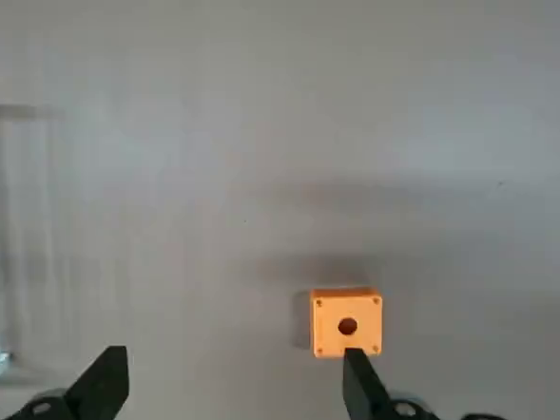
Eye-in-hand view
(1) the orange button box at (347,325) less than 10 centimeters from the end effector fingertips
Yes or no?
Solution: No
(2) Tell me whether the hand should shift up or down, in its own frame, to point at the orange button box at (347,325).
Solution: Down
